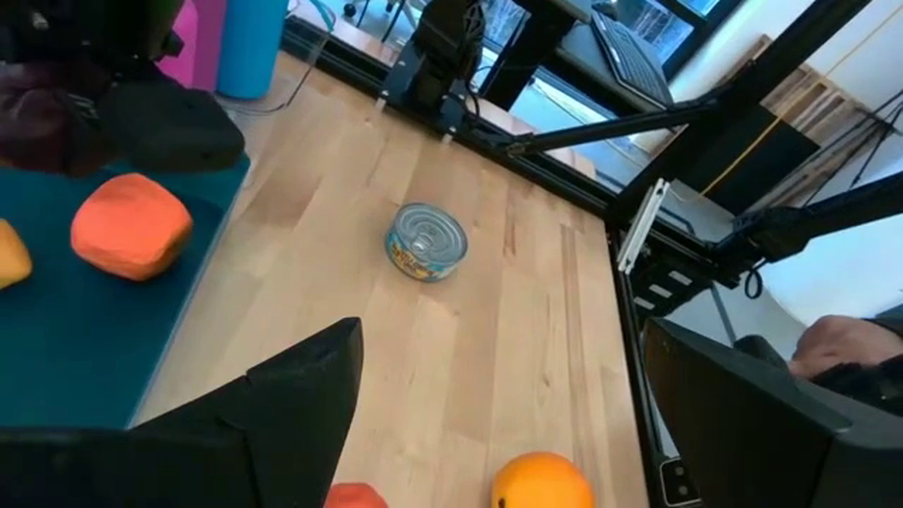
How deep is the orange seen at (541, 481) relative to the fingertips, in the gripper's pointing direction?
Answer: 16.6 cm
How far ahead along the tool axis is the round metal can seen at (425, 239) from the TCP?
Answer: 36.3 cm
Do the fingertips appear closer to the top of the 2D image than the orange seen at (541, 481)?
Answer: yes
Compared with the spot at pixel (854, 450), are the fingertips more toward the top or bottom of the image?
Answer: top
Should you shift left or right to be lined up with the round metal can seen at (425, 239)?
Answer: left
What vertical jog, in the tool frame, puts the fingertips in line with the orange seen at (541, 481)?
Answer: down 21.7 cm
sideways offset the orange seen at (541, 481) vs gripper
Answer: right 5.3 cm
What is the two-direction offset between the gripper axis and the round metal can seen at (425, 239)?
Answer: left 4.4 cm, then down 9.0 cm
